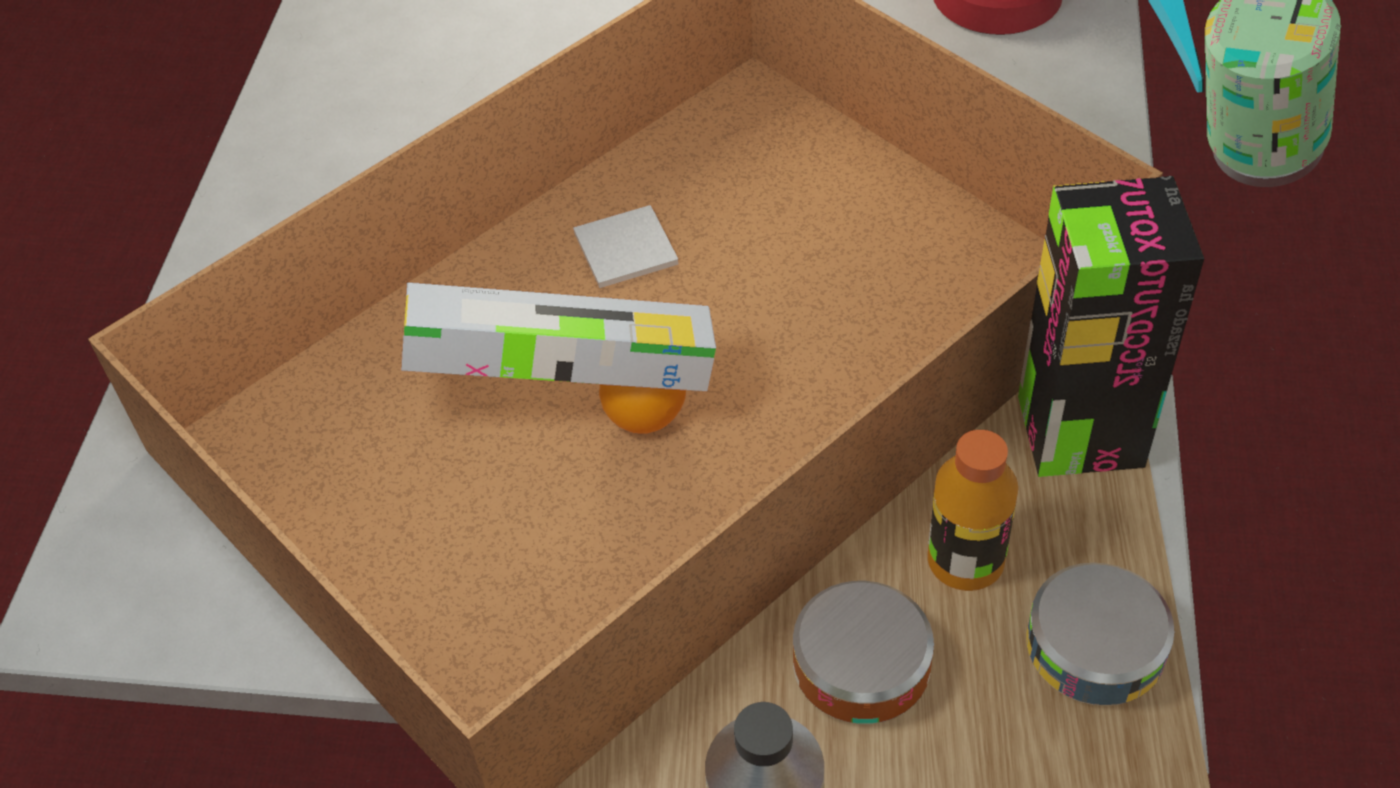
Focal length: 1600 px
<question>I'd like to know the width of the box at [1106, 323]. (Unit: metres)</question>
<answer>roughly 0.097m</answer>
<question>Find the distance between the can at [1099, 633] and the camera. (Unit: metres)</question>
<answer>roughly 0.958m</answer>
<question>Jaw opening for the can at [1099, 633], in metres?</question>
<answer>roughly 0.083m</answer>
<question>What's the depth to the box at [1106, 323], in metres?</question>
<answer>roughly 0.958m</answer>
